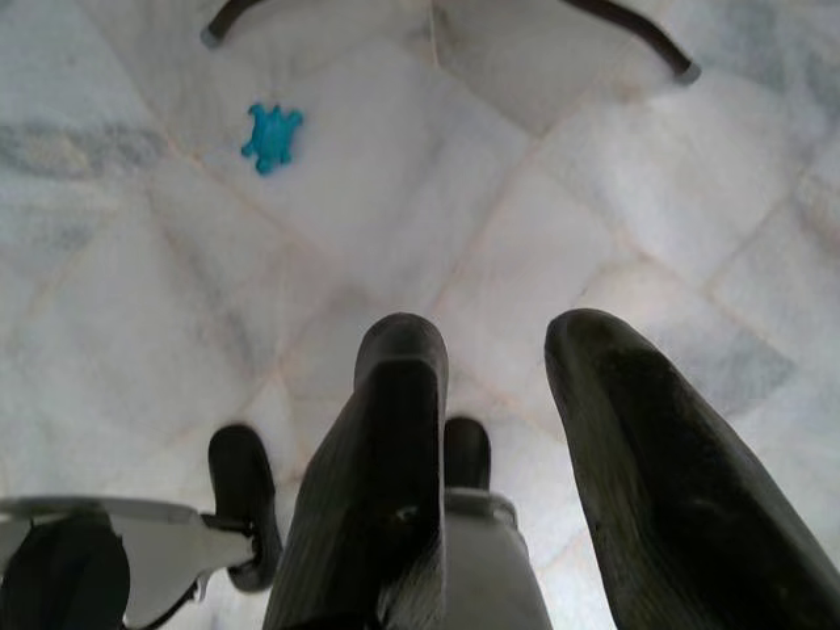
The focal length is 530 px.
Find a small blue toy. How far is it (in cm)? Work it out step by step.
Location: (272, 134)
Opposite edges: (265, 175), (277, 107)
Size in the image = √((277 - 265)² + (175 - 107)²) = 69 px
Real size ≈ 8.9 cm
Distance from the camera = focal length · real size / size in the image = 530 · 8.9 / 69 = 68.4 cm
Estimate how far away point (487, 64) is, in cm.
68.6
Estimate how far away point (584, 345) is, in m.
0.09
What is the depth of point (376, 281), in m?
0.66
